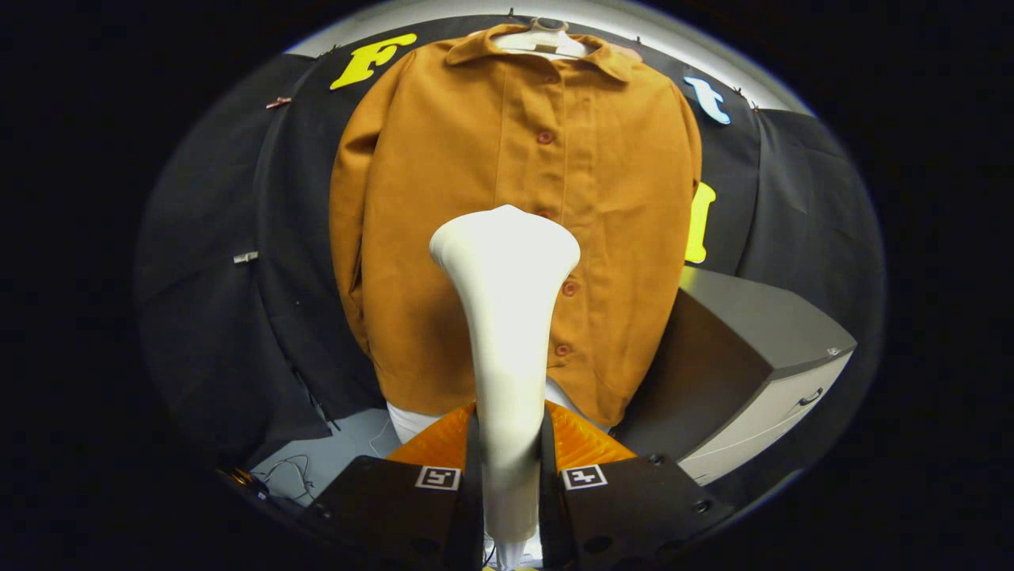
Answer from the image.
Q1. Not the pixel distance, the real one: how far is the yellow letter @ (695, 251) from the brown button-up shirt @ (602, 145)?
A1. about 0.687 m

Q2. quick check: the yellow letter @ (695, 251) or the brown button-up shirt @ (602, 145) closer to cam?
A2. the brown button-up shirt

